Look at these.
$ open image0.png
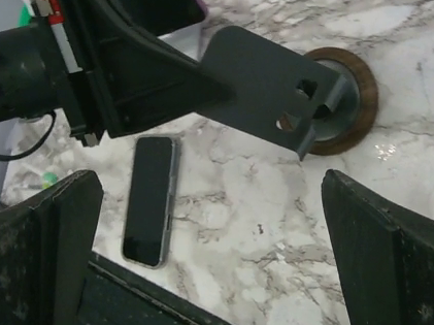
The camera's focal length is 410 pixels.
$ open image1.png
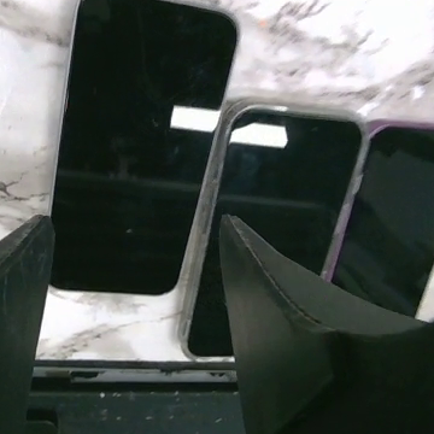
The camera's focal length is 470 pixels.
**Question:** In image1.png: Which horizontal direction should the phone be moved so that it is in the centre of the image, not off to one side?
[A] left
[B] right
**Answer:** [B]

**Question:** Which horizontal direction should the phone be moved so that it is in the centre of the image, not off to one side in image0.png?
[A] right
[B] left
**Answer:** [A]

